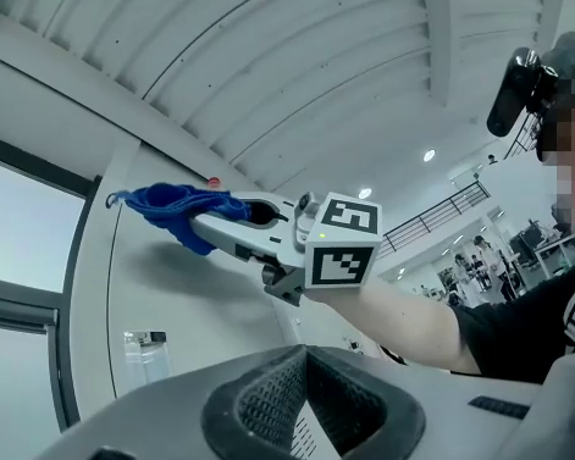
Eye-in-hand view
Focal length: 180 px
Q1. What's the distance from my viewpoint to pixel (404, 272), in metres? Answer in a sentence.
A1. The depth of pixel (404, 272) is 5.745 m.

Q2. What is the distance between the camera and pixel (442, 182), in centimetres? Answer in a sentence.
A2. Along the camera's viewing axis, pixel (442, 182) is 523.5 cm out.

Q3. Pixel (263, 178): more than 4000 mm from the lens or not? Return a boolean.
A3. false

